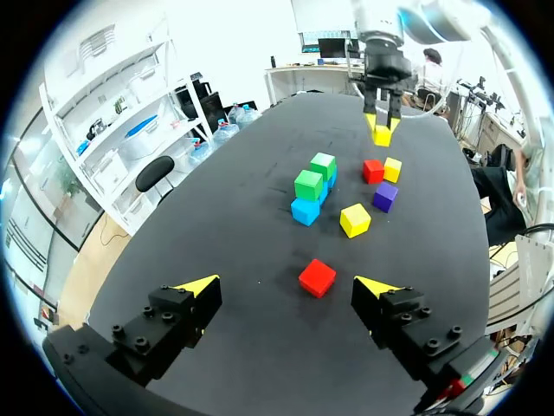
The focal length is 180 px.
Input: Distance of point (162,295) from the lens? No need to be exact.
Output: 6 cm
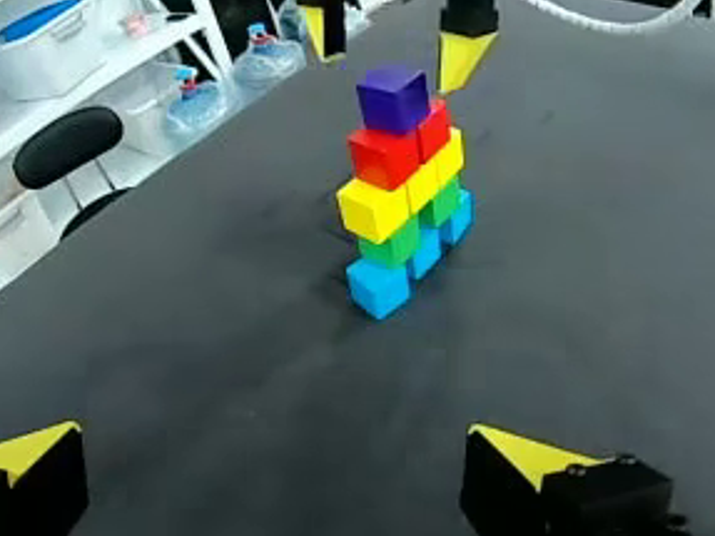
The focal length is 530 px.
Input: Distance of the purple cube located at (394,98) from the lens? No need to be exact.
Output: 28 cm
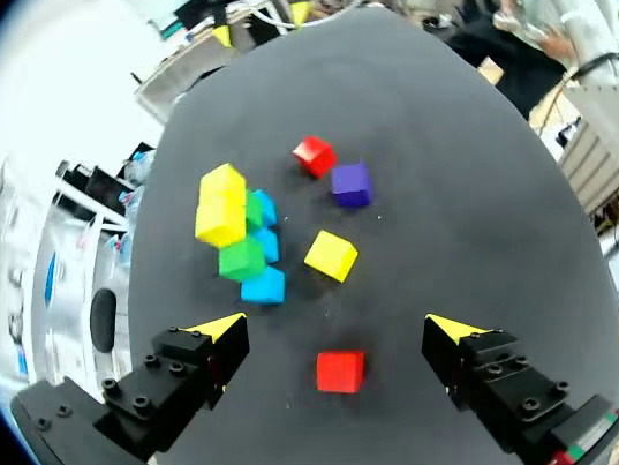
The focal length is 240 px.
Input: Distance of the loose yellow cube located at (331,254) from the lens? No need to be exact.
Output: 20 cm
